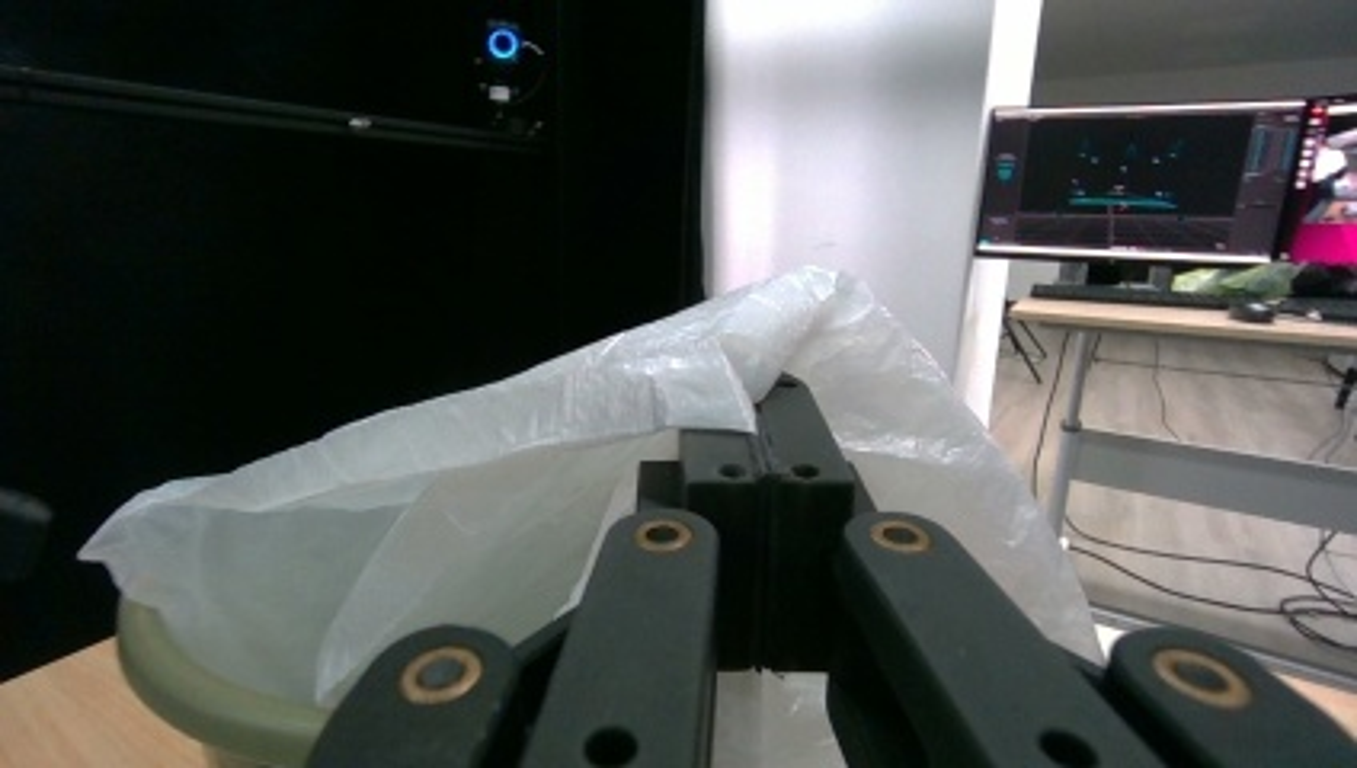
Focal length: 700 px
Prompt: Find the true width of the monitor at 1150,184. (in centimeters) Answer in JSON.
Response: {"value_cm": 33.8}

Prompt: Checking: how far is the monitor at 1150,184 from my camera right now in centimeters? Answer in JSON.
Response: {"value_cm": 155.0}

